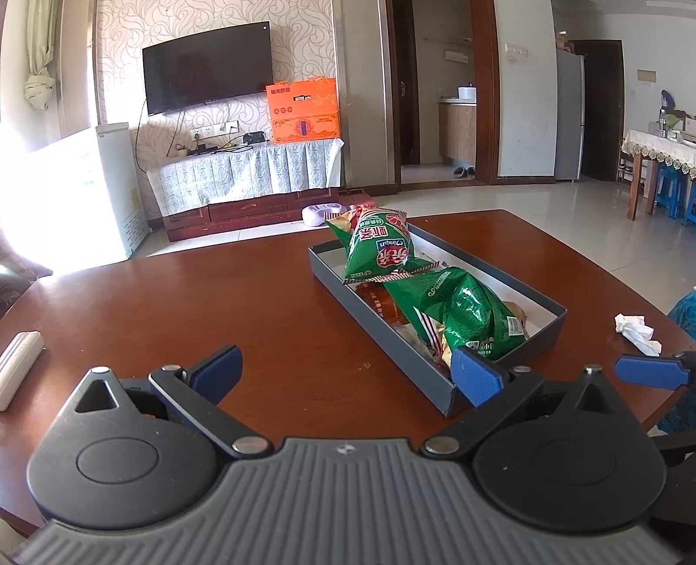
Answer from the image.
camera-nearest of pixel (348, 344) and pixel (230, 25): Pixel (348, 344).
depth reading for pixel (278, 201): 7 feet.
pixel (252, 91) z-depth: 7 feet.
